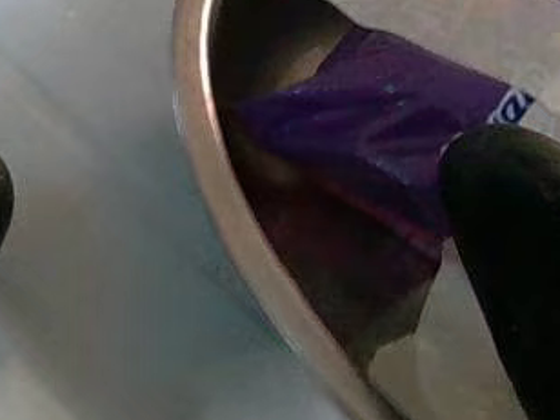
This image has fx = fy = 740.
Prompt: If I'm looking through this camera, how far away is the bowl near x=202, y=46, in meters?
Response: It's roughly 0.127 meters from the lens.

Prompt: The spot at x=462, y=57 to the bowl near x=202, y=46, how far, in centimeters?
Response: That's roughly 4.6 centimeters.

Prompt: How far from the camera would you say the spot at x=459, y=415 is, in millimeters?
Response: I'd estimate 109 millimeters.

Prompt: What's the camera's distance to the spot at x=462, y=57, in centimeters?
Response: 13.4 centimeters or so.

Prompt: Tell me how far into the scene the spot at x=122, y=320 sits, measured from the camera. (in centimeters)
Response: Close to 10.7 centimeters.

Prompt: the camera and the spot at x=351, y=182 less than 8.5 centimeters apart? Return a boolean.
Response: false

